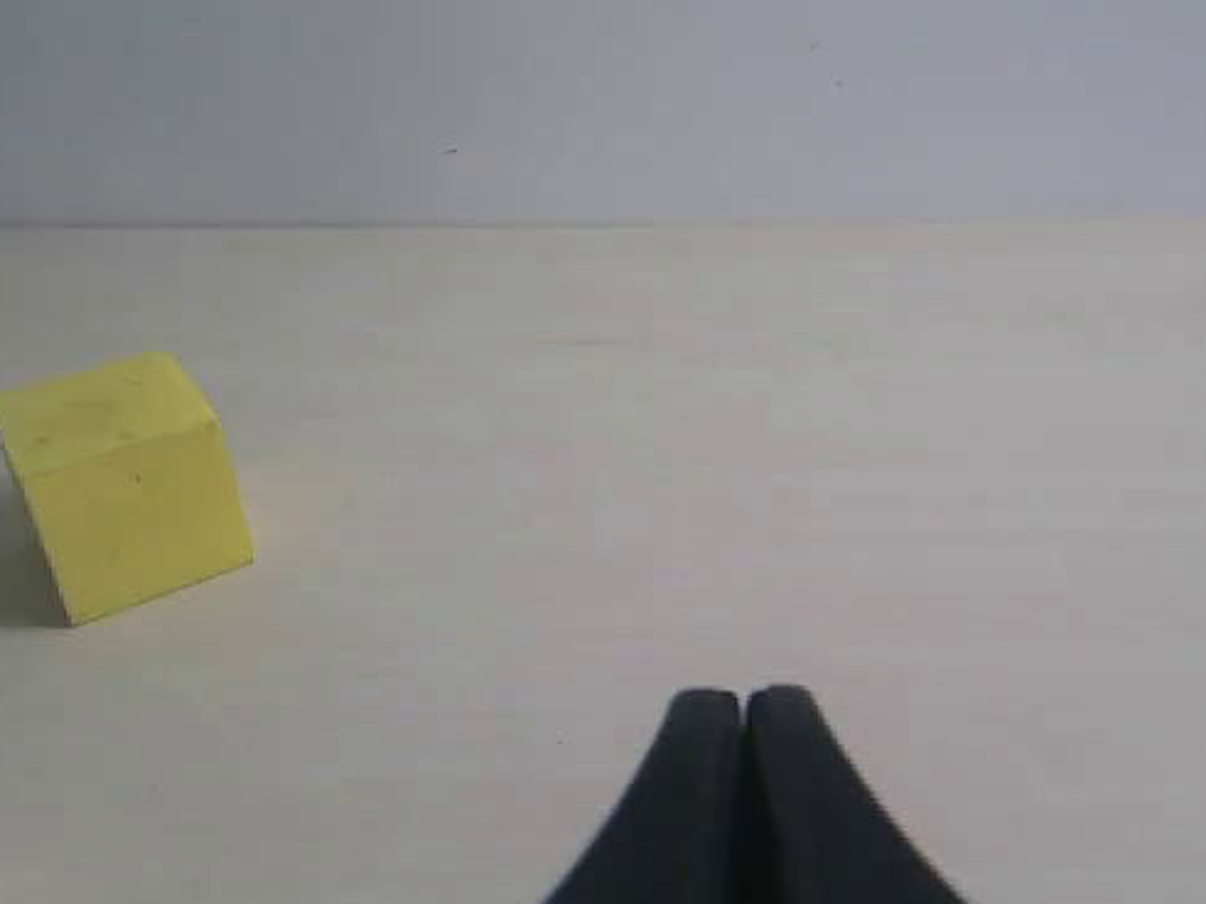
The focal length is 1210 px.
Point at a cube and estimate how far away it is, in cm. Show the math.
Pixel: (119, 458)
Edges: (87, 371), (167, 591)
Size in the image = sqrt((167 - 87)^2 + (591 - 371)^2) = 234 px
Physical size ≈ 7.9 cm
Depth = focal length * physical size / size in the image = 1210 * 7.9 / 234 = 40.9 cm
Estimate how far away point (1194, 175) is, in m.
0.675
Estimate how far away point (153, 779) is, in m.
0.343
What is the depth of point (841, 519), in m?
0.449
